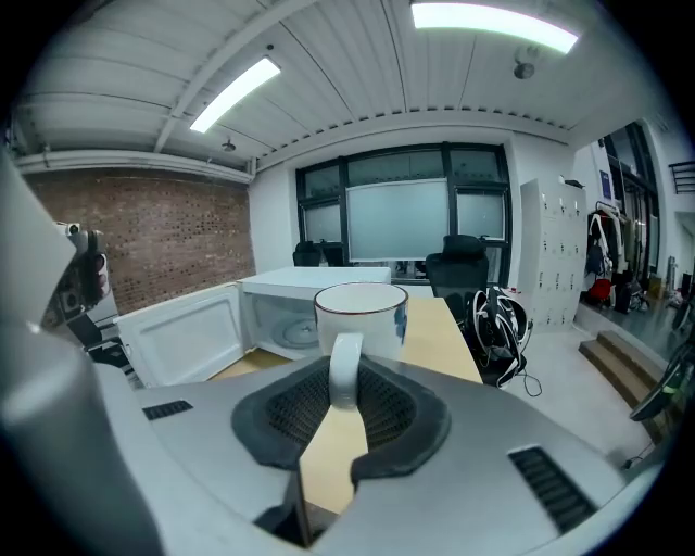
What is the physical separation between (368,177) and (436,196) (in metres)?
1.14

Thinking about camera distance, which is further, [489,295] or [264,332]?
[489,295]

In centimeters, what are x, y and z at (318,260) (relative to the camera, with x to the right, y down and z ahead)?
(-45.9, -26.2, 267.3)

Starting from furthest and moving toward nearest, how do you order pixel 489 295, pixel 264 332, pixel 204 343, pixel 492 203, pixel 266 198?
pixel 266 198, pixel 492 203, pixel 489 295, pixel 264 332, pixel 204 343

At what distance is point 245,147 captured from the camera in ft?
7.02

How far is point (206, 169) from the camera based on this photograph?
1919 mm

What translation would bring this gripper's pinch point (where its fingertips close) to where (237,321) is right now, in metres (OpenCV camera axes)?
(-0.340, 0.093, 0.352)

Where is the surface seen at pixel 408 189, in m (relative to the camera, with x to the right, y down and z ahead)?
(0.972, -1.354, 2.317)

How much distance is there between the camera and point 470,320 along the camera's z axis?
703 mm

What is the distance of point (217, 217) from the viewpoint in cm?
250.2

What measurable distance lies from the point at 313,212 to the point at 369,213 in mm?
1097

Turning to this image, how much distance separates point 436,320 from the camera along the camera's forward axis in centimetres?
66.1

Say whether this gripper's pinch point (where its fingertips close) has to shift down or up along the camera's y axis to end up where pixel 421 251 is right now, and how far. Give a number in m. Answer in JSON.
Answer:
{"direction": "up", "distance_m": 0.441}

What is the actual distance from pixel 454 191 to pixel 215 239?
4.05 meters

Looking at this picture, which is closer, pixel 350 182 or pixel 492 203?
pixel 492 203

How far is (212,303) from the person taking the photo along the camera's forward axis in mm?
387

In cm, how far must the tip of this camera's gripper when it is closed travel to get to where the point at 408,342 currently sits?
52.7

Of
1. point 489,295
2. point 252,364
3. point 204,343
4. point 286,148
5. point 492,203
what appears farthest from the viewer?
point 286,148

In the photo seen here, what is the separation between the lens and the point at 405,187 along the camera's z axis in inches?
91.62

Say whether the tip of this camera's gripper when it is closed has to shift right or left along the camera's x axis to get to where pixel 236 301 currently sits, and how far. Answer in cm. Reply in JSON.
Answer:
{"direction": "left", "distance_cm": 34.0}

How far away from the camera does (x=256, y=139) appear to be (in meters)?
2.02

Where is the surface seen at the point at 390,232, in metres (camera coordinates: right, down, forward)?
(0.705, -0.696, 2.565)

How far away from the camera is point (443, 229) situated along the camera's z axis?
225.6 centimetres

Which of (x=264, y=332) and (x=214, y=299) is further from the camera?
(x=264, y=332)

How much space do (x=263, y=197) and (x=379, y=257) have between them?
2.58 meters

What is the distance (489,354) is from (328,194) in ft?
9.91

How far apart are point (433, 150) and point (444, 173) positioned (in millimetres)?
425
